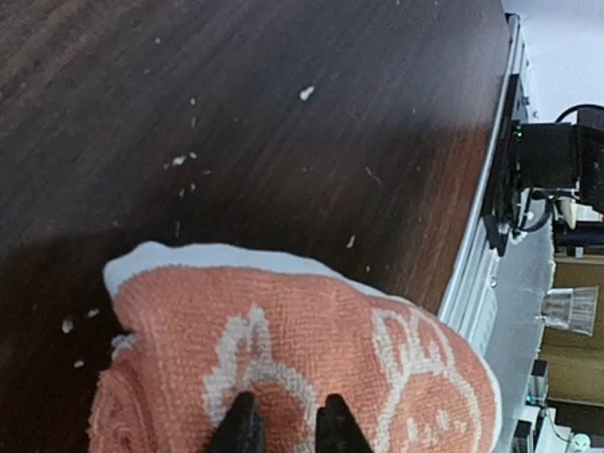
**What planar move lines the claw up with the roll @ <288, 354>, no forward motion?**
left: 0.000 meters, up: 0.012 meters

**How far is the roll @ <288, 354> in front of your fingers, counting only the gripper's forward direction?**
approximately 0.008 meters

